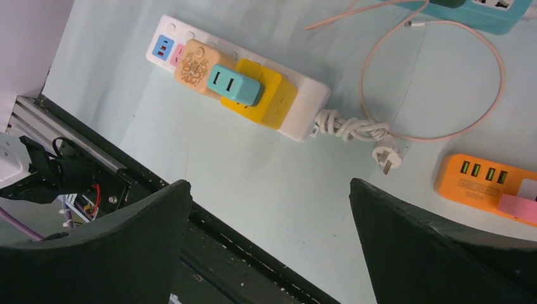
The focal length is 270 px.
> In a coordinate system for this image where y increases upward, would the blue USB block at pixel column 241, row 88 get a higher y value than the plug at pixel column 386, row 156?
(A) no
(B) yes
B
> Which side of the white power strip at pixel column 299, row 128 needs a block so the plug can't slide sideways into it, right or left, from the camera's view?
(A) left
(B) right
B
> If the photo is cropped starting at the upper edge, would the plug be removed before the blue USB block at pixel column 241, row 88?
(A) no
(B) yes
A
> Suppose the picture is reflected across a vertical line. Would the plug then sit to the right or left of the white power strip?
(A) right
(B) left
B
